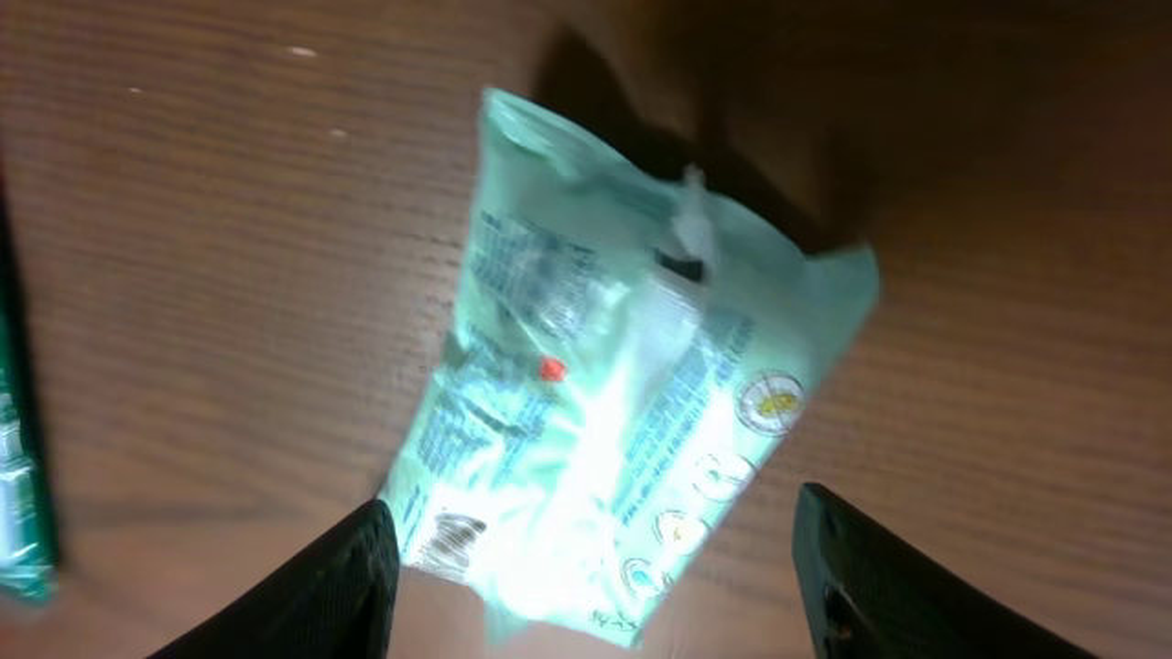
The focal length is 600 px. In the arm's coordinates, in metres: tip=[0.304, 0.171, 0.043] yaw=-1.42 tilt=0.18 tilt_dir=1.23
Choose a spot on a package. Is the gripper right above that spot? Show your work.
Package: at (652, 326)
Spot straight below the gripper: (604, 448)
Offset right in the image ≈ 0.009 m
Offset up in the image ≈ 0.028 m
Image right, in the arm's axes = (cos(yaw), sin(yaw)) = (cos(-1.42), sin(-1.42)) = (0.150, -0.989)
Image up, in the arm's axes = (-sin(yaw), cos(yaw)) = (0.989, 0.150)
Move = offset right · image right + offset up · image up = 0.009 · (0.150, -0.989) + 0.028 · (0.989, 0.150) = (0.029, -0.005) m
New position = tip + move = (0.304, 0.171) + (0.029, -0.005) = (0.333, 0.166) m
Distance to move = √(0.029² + (-0.005)²) = 0.029 m
Lined up (within 0.02 m)? 0.029 ≥ 0.02, so no
